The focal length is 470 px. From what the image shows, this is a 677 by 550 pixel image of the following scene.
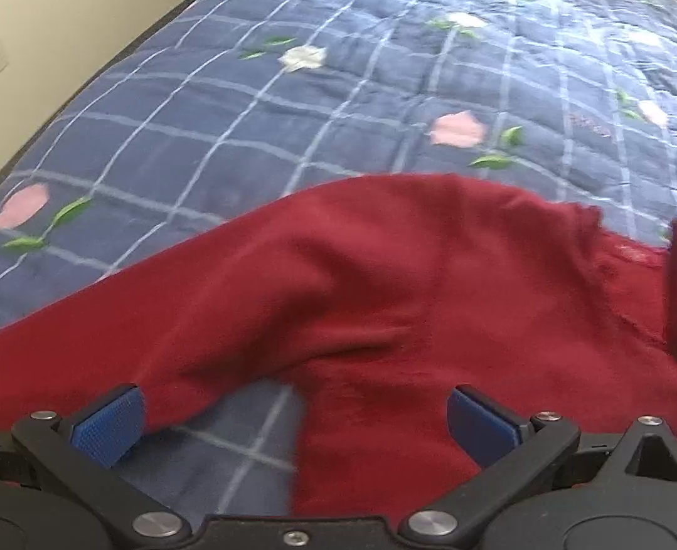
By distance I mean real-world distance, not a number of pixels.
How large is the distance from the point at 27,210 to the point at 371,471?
0.29m

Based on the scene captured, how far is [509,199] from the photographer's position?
31.1cm

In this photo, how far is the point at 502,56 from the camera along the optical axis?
1.506ft

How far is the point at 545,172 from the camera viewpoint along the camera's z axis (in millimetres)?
357

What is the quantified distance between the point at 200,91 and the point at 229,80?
2.9 cm

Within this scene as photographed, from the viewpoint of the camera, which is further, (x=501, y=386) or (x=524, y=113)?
(x=524, y=113)

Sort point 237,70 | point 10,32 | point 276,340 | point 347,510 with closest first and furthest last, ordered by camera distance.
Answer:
point 347,510
point 276,340
point 237,70
point 10,32

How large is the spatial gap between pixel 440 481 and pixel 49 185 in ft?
1.08

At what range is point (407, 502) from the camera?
0.20 m

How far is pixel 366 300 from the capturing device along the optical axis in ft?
0.83

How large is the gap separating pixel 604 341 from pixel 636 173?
0.716 feet

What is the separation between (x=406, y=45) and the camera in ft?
1.47

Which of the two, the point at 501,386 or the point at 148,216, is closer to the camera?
the point at 501,386

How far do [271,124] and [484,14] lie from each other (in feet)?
1.21

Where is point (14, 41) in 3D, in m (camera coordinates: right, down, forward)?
(-0.765, -0.569, 0.821)

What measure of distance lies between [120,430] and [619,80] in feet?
2.07

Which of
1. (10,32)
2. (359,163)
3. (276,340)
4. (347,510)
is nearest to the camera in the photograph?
(347,510)

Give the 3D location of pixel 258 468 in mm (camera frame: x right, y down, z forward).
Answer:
(-38, 96, 215)

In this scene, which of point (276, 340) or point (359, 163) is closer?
point (276, 340)

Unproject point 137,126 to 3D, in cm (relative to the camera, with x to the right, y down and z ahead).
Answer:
(-16.1, -12.1, 34.1)

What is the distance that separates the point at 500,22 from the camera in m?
0.52

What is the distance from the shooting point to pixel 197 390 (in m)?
0.21

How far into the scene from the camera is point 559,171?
362mm
